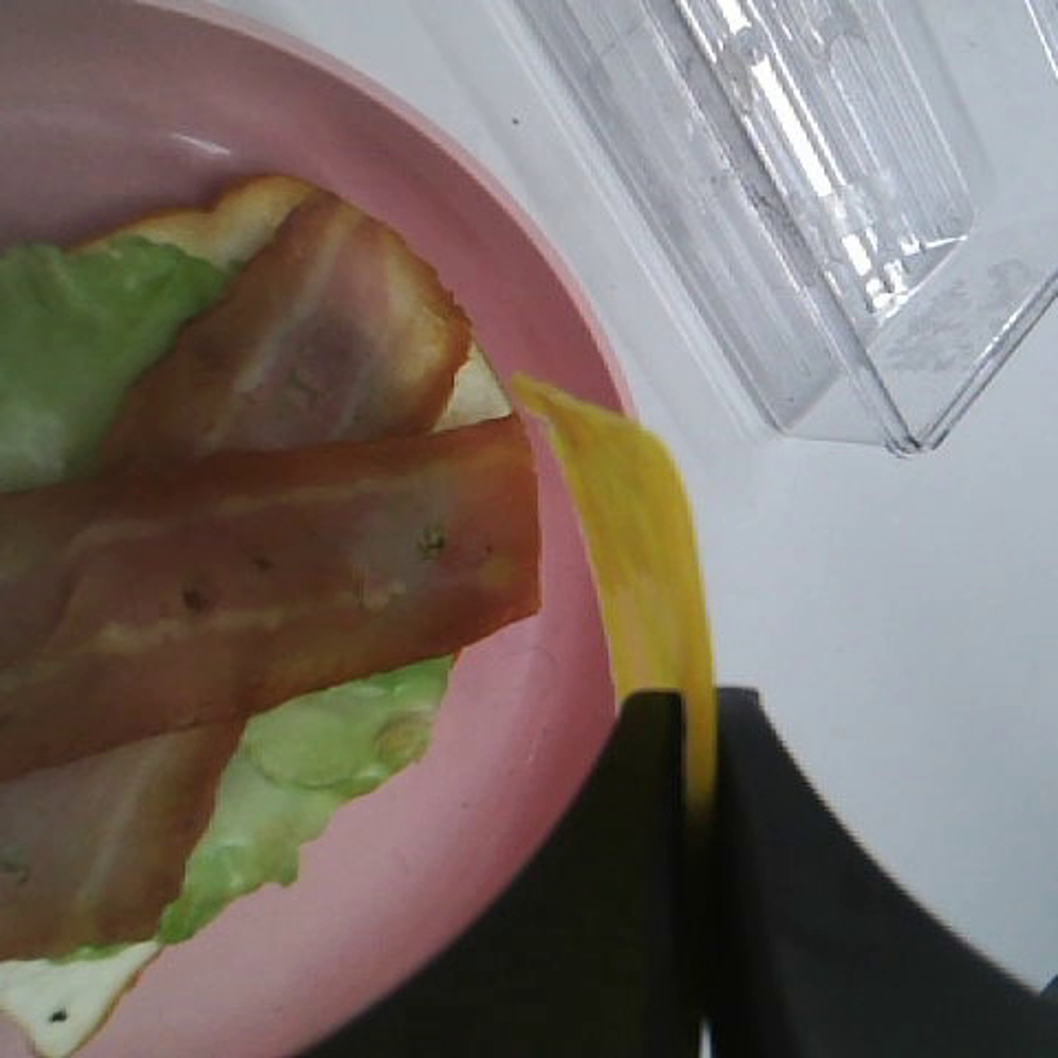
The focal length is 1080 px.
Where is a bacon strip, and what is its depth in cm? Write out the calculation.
Pixel: (214, 589)
Edges: (227, 454), (272, 705)
Size in the image = √((272 - 227)² + (705 - 454)²) = 255 px
Physical size ≈ 4.4 cm
Distance from the camera = focal length × physical size / size in the image = 1080 × 4.4 / 255 = 18.6 cm
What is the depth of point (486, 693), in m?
0.245
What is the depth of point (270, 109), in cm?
20.6
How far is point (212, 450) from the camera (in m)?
0.185
